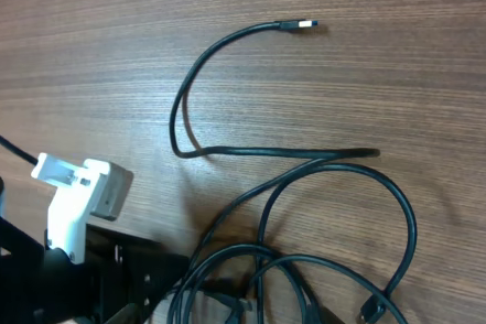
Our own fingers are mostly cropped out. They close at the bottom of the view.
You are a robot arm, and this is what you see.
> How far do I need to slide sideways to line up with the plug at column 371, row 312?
Right 11.1 centimetres.
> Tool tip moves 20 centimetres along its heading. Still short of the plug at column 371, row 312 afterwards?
No.
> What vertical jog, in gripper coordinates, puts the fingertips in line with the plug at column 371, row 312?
Down 12.9 centimetres.
